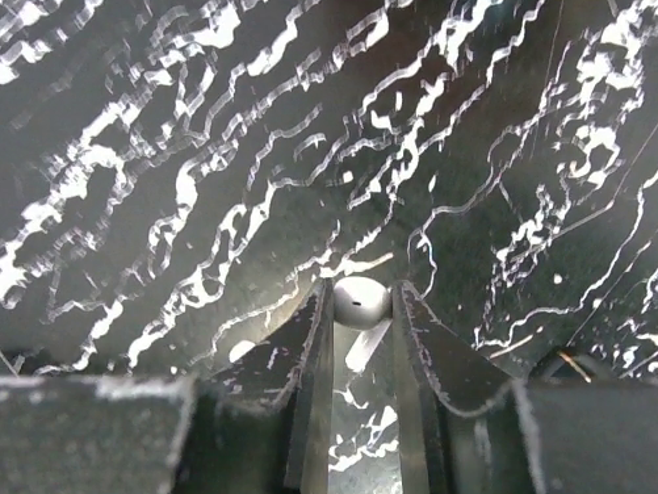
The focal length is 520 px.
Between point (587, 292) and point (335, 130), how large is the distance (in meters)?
0.204

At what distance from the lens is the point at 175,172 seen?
0.396 meters

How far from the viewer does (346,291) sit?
14.4 cm

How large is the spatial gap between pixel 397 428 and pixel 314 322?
0.746ft

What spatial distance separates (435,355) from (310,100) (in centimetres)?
32.4

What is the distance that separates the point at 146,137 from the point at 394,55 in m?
0.203

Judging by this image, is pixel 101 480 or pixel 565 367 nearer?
pixel 101 480

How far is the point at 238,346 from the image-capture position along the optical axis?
34.9cm

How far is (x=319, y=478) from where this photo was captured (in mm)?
90

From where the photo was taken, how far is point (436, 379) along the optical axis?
0.079m

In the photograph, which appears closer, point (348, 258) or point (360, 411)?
point (360, 411)

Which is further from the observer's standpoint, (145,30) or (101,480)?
(145,30)

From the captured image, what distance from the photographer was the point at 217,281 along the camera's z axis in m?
0.365

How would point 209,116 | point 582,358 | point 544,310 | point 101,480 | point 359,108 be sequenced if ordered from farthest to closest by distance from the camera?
point 209,116 > point 359,108 > point 544,310 > point 582,358 > point 101,480

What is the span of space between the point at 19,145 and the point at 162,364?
0.229 metres

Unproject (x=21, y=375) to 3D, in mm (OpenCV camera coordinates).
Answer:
(-215, 90, 381)

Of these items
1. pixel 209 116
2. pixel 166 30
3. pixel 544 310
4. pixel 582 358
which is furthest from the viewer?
pixel 166 30

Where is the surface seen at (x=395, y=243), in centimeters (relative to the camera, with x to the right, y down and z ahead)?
(4.5, -0.2, 34.3)

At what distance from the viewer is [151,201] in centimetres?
39.4

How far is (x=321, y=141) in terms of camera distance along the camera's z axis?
14.76 inches

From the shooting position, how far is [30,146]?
432mm

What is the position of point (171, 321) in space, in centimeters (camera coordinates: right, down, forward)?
(-10.8, 5.1, 36.5)

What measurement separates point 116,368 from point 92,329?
3.5cm
